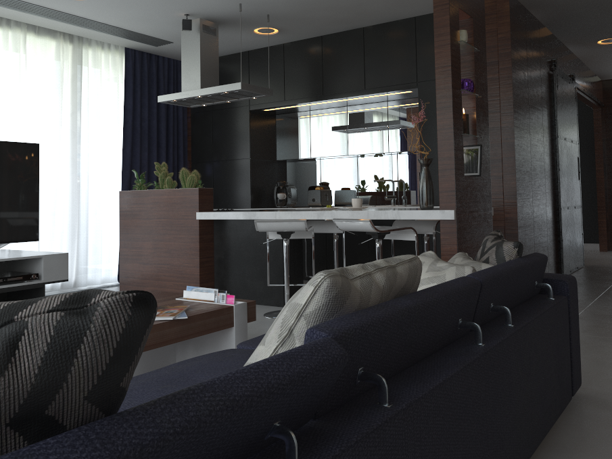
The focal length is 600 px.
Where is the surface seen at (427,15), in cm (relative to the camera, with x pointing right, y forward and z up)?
(113, 537, 198)

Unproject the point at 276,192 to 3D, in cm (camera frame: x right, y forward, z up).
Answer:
(-33, 677, 42)

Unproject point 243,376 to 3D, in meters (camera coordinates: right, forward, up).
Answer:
(-0.09, 0.86, -0.20)

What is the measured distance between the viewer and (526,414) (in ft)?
6.13

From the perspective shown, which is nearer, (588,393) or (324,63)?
(588,393)

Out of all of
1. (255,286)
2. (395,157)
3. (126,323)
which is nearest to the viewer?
(126,323)

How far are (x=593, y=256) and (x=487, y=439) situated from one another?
24.1 ft

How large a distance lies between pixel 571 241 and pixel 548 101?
61.3 inches

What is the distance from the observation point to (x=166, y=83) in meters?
6.89

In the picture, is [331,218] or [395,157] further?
[395,157]

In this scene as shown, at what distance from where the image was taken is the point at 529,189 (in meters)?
5.20

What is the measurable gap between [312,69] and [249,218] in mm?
2208

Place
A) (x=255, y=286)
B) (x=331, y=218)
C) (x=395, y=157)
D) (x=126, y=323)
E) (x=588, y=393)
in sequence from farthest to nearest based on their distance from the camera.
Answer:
(x=395, y=157)
(x=255, y=286)
(x=331, y=218)
(x=588, y=393)
(x=126, y=323)

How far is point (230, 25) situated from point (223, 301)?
3515 mm

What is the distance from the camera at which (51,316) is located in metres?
0.65

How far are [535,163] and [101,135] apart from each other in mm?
4354

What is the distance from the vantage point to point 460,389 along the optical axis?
4.66 feet

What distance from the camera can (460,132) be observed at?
12.6 feet

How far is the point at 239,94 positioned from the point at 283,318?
427 centimetres

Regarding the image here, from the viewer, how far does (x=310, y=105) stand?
6.35 metres

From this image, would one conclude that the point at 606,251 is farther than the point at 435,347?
Yes

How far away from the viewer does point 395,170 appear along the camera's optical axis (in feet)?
21.0

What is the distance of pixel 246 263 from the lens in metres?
5.00
